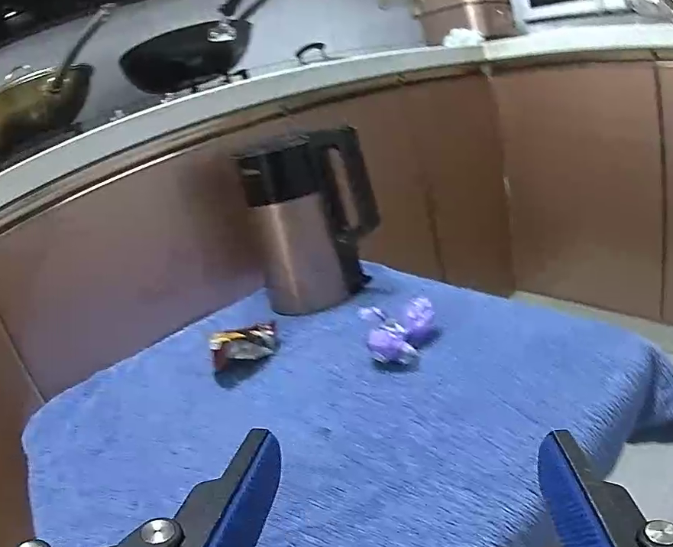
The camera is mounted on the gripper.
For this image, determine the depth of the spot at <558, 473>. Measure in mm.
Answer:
approximately 93mm
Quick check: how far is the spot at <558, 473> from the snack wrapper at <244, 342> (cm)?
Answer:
approximately 49.2cm
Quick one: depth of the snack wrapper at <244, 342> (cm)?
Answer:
approximately 55.6cm
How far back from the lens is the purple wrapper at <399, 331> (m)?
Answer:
approximately 0.485m
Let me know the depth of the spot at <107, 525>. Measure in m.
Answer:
approximately 0.362m
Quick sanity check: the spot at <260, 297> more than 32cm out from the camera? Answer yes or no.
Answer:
yes
